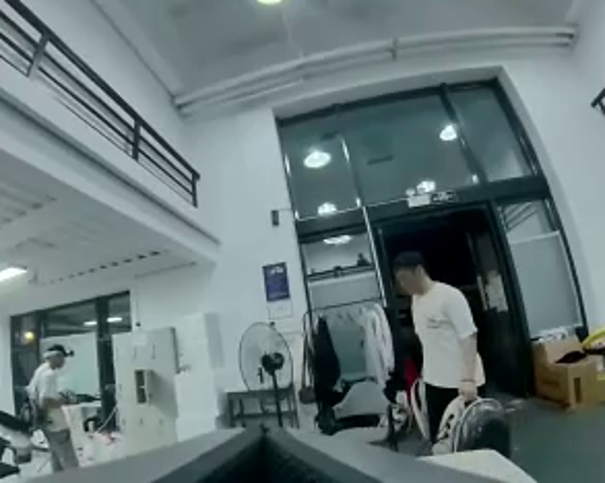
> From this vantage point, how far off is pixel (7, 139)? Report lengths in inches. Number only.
97.0
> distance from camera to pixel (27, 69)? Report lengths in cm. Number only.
388.7
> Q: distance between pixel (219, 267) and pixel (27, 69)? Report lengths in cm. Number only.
712.6
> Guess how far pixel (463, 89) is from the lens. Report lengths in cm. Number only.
1161.5
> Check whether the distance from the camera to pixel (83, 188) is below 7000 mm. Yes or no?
yes
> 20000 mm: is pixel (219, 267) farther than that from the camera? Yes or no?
no
